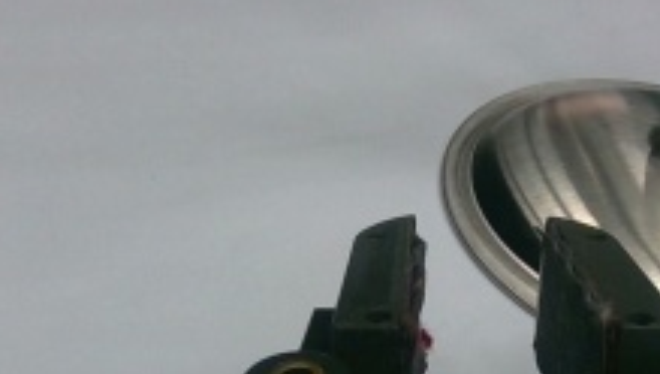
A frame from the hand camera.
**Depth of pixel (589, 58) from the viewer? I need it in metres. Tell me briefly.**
From the viewpoint of this photo, pixel (589, 58) is 0.276 m away.

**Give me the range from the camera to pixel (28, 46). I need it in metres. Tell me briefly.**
In this image, the depth of pixel (28, 46) is roughly 0.277 m.

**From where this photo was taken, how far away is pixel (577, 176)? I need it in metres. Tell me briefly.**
The distance from the camera to pixel (577, 176) is 0.200 m.

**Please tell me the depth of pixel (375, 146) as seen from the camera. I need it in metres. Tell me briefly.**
Pixel (375, 146) lies at roughly 0.223 m from the camera.

